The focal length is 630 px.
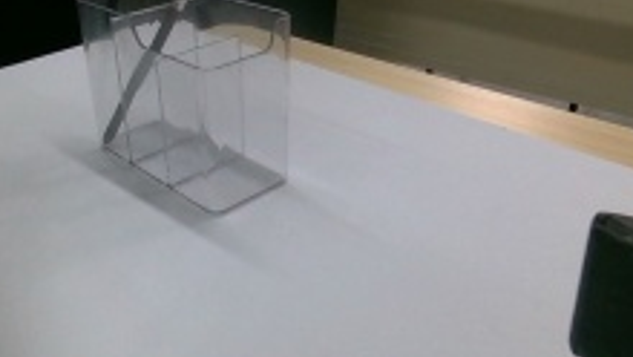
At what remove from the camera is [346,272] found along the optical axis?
0.990ft

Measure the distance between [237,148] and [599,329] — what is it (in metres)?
0.257

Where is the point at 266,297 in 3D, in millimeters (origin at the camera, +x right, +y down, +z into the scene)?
(-23, 54, 283)

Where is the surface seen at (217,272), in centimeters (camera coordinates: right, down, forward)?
(-4.8, 4.5, 29.7)

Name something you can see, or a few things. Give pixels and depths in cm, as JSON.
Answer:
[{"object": "box", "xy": [214, 119], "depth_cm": 31.3}, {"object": "thin brush", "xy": [165, 33], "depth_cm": 37.1}]

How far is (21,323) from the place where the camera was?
25.9cm

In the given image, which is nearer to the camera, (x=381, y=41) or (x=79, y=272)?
(x=79, y=272)

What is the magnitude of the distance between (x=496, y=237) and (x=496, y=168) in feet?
0.236

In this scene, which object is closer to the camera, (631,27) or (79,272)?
(79,272)

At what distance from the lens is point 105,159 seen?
0.391m

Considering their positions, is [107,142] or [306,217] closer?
[306,217]

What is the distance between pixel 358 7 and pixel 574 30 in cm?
56.3

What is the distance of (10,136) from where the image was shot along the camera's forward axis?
418 mm

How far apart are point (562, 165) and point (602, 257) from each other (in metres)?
0.327

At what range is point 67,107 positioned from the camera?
1.518 ft

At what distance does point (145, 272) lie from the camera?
0.295m

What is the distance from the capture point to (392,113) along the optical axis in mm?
457

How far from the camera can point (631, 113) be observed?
4.800 ft
